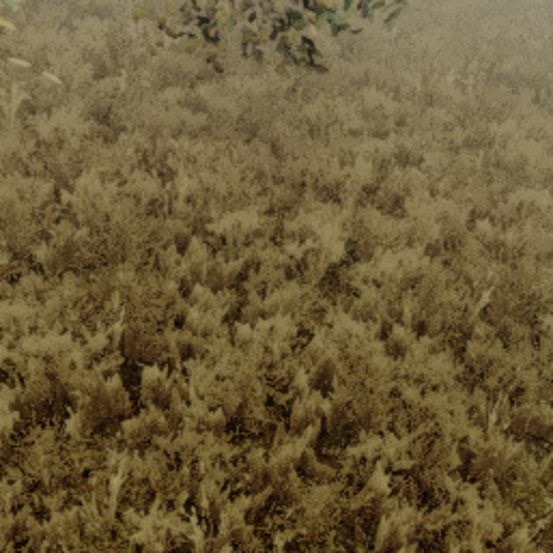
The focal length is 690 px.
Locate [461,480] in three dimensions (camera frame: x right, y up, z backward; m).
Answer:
(1.20, -1.31, -4.30)

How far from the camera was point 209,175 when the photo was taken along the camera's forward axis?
20.6 ft

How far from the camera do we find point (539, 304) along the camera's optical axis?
559 cm

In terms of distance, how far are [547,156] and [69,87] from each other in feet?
18.9

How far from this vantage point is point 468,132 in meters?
8.40

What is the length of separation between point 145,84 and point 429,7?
793cm

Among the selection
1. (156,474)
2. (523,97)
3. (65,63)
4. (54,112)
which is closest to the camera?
(156,474)

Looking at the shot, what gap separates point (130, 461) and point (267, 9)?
417cm

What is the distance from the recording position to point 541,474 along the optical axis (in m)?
4.63

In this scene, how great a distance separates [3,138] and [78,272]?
163 cm

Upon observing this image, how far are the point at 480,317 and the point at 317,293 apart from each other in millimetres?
1527

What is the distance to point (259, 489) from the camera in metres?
4.27

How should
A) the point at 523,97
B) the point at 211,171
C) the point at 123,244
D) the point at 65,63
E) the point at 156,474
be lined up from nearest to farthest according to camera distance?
the point at 156,474 < the point at 123,244 < the point at 211,171 < the point at 65,63 < the point at 523,97

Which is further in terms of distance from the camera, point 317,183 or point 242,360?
point 317,183

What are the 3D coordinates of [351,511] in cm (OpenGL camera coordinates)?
(48, -144, -420)

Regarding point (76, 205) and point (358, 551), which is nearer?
point (358, 551)

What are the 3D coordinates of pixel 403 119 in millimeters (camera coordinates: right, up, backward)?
(1747, 2122, -9147)

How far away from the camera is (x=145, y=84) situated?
7.77 metres

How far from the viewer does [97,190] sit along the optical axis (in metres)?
5.98

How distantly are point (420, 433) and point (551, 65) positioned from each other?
31.2 ft

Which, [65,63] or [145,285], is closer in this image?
[145,285]

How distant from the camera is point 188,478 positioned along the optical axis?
4.18 meters

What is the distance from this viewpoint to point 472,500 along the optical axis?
3.91 meters
